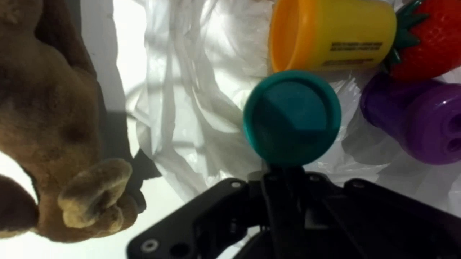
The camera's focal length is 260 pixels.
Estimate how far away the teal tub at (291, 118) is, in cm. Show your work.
Real size ≈ 4.8 cm
Edge pixels: (243, 118), (341, 118)
Size in the image = 341 - 243 = 98 px
Distance from the camera = focal length * real size / size in the image = 260 * 4.8 / 98 = 12.7 cm
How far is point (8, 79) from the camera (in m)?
0.109
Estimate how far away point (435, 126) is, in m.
0.138
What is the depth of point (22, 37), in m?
0.113
